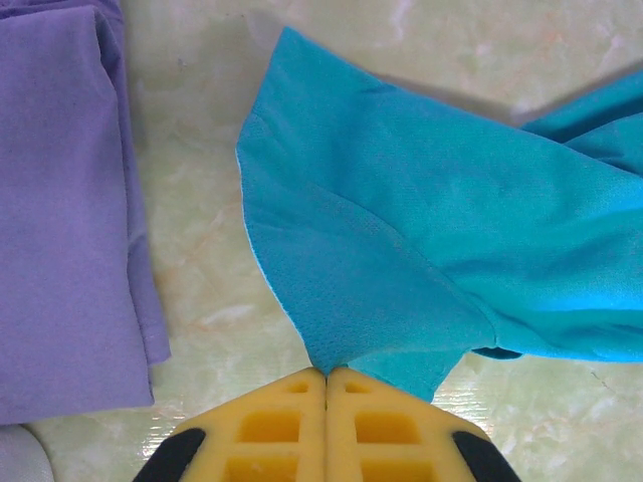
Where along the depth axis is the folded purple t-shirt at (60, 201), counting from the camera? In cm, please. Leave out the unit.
17.7
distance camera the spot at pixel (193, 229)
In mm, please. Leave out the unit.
216
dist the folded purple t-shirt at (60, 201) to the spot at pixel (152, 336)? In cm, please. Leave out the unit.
7.7
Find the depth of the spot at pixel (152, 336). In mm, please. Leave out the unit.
198
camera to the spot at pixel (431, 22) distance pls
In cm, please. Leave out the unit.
23.6
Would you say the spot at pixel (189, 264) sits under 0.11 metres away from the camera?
nope
